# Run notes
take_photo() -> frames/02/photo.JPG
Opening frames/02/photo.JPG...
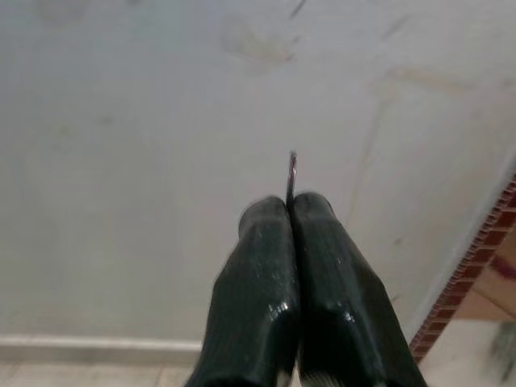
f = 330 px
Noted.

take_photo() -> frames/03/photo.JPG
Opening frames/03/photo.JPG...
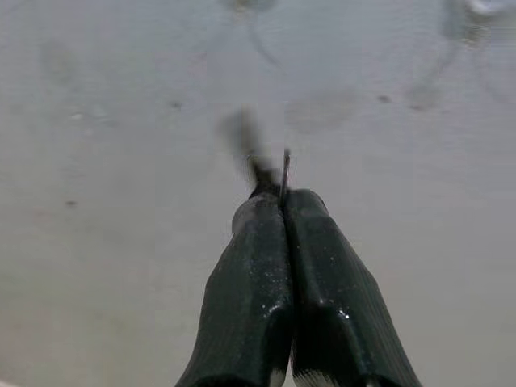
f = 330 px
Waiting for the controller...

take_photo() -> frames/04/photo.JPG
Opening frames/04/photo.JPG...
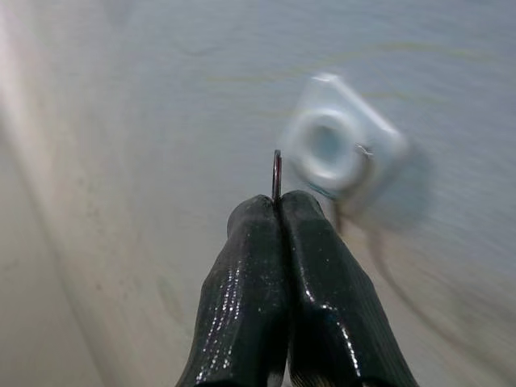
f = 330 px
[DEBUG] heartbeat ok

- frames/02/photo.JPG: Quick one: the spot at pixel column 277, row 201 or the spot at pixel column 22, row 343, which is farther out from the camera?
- The spot at pixel column 22, row 343.
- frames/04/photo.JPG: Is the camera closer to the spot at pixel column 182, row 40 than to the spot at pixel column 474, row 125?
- No.
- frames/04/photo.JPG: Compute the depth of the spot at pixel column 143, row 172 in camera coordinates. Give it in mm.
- 292 millimeters.
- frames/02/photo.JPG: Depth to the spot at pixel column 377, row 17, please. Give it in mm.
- 519 millimeters.
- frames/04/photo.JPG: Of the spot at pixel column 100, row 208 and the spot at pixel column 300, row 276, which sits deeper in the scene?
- The spot at pixel column 100, row 208.
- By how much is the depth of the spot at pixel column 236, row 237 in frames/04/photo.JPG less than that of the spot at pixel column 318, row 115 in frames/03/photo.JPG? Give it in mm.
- 301 millimeters.
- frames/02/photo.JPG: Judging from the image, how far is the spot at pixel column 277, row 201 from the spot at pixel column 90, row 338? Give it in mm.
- 946 millimeters.
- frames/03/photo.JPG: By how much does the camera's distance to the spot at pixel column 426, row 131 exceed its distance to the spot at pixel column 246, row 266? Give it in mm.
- 288 millimeters.
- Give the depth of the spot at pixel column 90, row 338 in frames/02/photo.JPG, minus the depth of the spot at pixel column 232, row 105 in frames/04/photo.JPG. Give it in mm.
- 675 millimeters.
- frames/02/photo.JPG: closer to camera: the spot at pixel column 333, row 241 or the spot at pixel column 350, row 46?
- The spot at pixel column 333, row 241.
